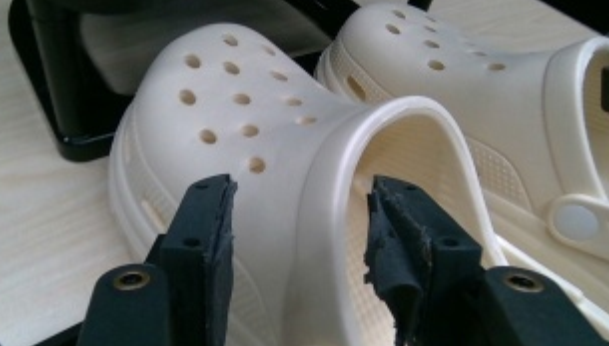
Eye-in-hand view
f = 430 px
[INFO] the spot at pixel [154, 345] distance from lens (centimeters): 5.4
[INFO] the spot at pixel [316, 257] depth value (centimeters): 9.9
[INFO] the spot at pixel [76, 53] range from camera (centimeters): 19.0
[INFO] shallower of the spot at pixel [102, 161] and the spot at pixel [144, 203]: spot at pixel [144, 203]
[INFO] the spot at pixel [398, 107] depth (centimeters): 12.3
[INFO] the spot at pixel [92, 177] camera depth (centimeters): 21.8
